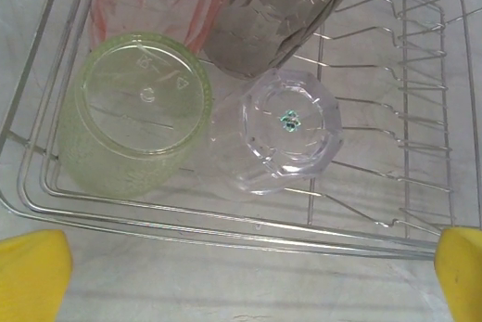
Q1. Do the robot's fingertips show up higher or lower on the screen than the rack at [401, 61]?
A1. lower

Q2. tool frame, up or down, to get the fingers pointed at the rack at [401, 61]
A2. down

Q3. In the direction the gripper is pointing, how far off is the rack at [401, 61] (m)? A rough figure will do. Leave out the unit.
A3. 0.34

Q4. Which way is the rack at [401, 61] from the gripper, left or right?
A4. right

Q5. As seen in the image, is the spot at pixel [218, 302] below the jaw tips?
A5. yes

